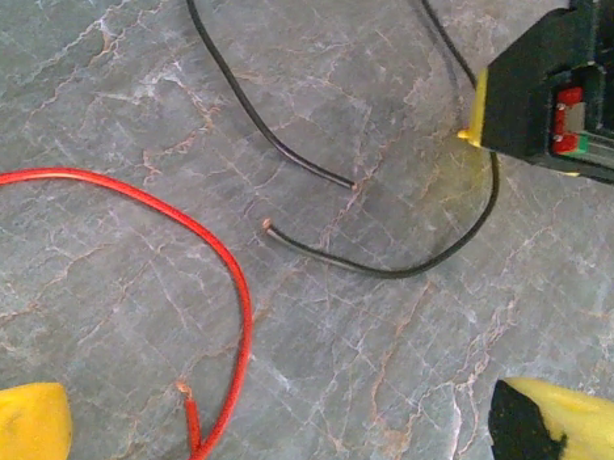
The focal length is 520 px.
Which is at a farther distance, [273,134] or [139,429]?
[273,134]

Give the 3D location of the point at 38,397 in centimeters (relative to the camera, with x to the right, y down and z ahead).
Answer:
(-4.4, 2.8, 8.2)

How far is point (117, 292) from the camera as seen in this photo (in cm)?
16.7

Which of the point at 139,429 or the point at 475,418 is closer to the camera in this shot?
the point at 139,429

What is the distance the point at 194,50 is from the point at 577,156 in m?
0.145

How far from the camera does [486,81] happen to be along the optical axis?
0.222 meters

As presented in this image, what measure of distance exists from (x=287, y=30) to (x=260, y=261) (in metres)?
0.109

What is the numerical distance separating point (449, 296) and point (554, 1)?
0.723ft

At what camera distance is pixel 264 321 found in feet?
0.613

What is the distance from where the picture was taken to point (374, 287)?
0.211 m

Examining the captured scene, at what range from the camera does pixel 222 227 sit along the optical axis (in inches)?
7.48

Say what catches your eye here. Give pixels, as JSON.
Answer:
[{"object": "red cable", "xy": [245, 304]}]

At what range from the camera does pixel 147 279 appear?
0.173m

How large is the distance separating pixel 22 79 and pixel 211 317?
107 millimetres

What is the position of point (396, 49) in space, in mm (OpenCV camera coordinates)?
(44, -90, 257)

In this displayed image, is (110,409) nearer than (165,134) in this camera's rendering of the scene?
Yes

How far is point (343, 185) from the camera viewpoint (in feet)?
0.717

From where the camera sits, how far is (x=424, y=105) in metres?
0.253
